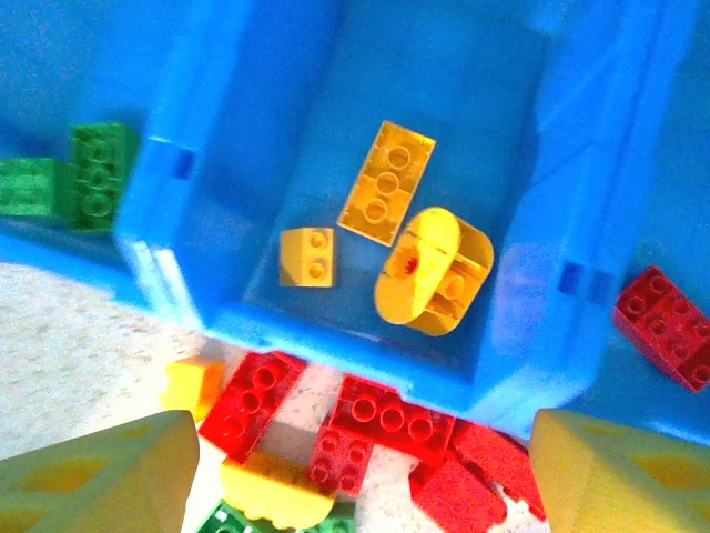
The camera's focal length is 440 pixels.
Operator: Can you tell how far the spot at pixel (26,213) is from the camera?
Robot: It's about 23.4 cm away.
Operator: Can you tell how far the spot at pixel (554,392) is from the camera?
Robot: It's about 15.6 cm away.
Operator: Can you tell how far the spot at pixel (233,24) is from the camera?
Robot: It's about 16.2 cm away.
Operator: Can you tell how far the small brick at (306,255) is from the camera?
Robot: It's about 23.1 cm away.
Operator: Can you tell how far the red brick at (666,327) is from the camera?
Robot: It's about 22.6 cm away.
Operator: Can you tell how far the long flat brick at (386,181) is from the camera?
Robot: It's about 24.1 cm away.
